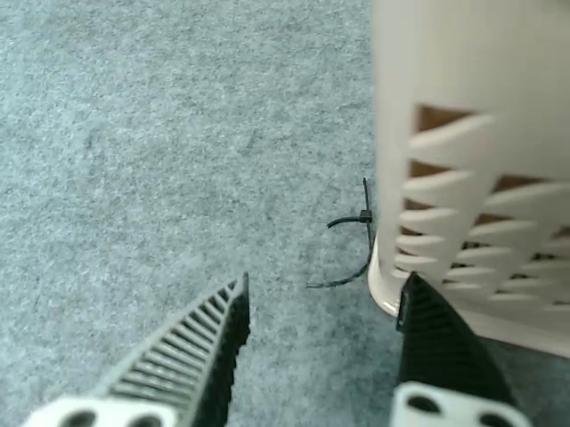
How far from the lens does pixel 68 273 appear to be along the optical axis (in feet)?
0.70

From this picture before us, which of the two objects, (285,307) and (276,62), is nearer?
(285,307)

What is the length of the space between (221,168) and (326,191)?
0.203 ft

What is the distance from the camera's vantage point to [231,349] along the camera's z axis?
0.338 feet

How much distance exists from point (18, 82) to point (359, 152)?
25.4 cm

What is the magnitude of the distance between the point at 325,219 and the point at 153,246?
3.60 inches

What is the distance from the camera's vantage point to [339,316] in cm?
18.0

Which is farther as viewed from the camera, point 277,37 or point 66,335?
point 277,37

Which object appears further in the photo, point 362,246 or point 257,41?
point 257,41

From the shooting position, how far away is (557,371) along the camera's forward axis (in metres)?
0.16

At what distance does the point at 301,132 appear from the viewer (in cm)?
23.0

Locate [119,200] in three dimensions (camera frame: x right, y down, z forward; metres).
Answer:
(-0.093, -0.007, 0.230)

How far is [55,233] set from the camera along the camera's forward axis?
0.23 metres

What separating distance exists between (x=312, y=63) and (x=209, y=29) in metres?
0.08

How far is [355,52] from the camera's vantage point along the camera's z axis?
0.25 meters

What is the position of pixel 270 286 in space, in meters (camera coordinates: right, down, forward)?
(-0.006, 0.035, 0.191)

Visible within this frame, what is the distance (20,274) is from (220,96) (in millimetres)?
152

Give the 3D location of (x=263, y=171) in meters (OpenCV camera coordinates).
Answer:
(-0.011, -0.023, 0.223)

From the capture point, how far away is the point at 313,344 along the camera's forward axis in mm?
176

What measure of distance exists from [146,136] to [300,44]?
11.5 centimetres

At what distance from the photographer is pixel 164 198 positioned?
225 mm
